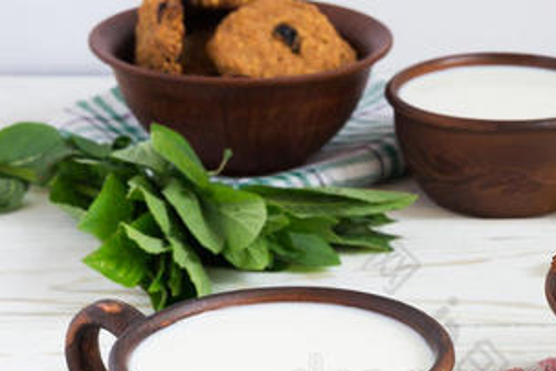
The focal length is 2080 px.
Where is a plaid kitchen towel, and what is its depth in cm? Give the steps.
Position in the image: (325, 168)
Edge pixels: (65, 120), (399, 153)
Span in pixels = √((399 - 65)² + (153 - 120)²) = 336 px
Actual span ≈ 18.2 cm
Distance = focal length × actual span / span in pixels = 2080 × 18.2 / 336 = 112.7 cm
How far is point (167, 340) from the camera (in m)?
0.748
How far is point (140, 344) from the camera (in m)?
0.743
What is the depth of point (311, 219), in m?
0.988
